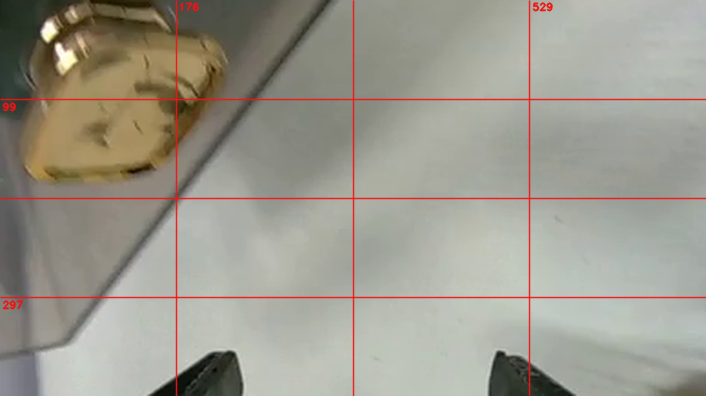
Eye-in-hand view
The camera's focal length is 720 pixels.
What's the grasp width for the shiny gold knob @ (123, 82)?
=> about 2.7 cm
